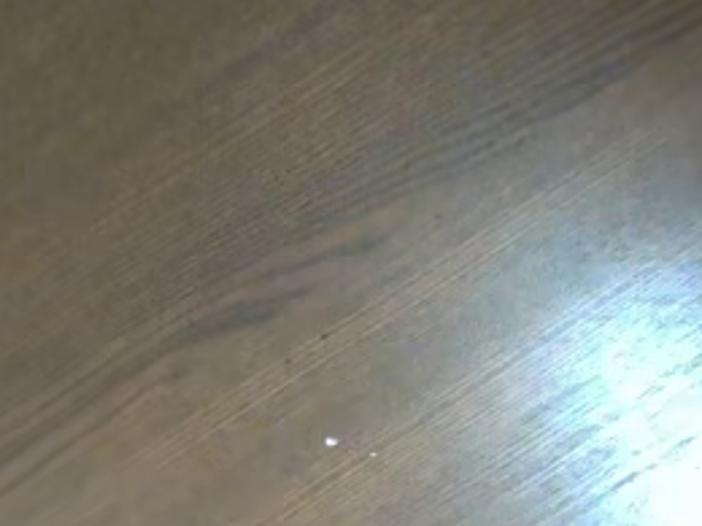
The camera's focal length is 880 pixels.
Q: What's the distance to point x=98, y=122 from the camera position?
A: Somewhere near 32.5 cm.
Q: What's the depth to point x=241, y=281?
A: 34.6 cm from the camera.
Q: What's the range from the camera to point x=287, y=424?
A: 36.0 cm, roughly.
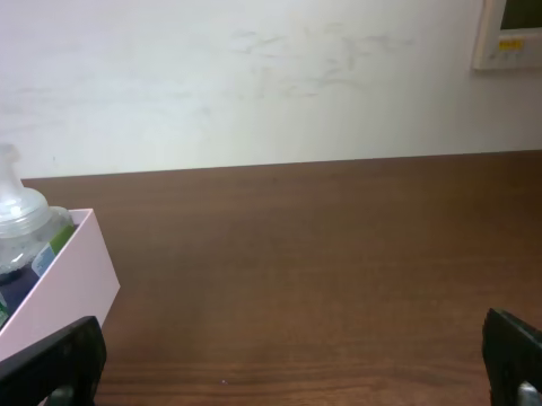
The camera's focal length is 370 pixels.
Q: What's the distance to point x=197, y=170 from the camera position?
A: Somewhere near 62.4 cm.
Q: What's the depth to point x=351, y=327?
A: 30.9 cm from the camera.
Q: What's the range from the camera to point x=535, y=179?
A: 52.1 cm, roughly.
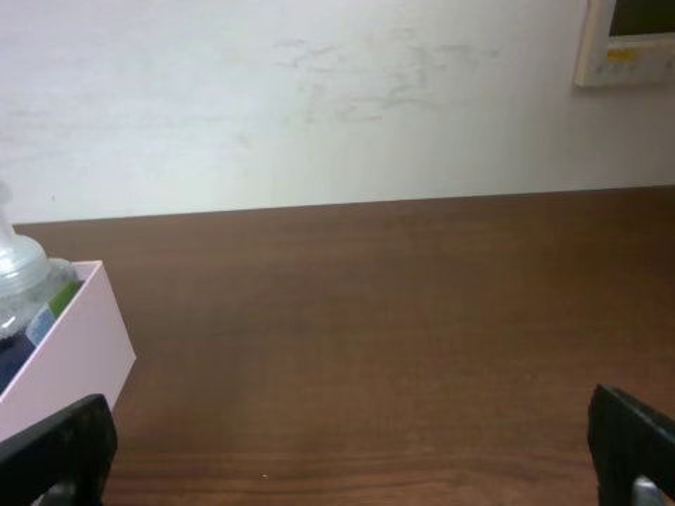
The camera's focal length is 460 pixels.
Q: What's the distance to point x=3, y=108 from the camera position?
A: Somewhere near 55.2 cm.
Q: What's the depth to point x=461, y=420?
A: 30.0 cm from the camera.
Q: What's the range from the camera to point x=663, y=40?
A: 53.0 cm, roughly.
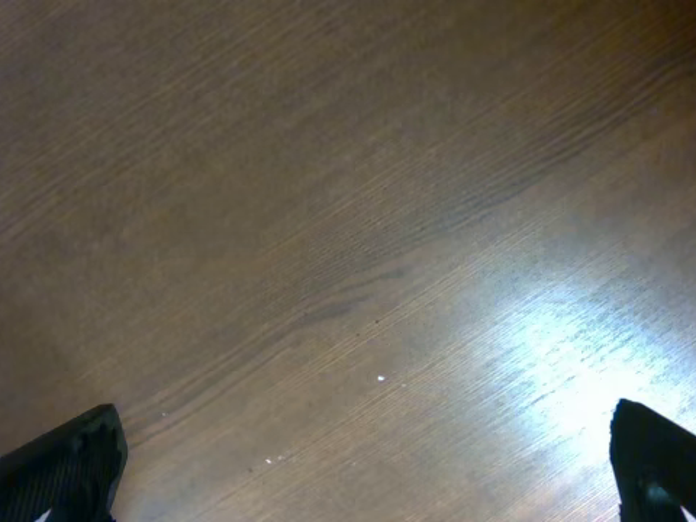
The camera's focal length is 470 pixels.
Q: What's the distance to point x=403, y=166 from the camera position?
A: Somewhere near 34.1 cm.
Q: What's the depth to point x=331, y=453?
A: 36.5 cm from the camera.
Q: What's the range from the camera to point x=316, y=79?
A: 32.8 cm, roughly.
